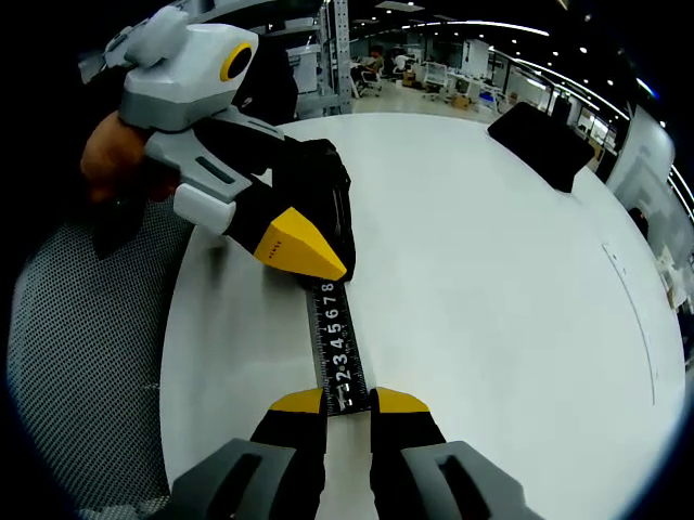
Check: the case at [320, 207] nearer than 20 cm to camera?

Yes.

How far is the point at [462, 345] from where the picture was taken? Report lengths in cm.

14.0 cm.

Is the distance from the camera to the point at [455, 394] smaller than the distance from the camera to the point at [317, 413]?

No.

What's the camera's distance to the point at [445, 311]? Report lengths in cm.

15.5 cm.

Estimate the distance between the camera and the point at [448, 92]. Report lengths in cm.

247.7 cm.

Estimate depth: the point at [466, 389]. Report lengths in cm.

12.2 cm.

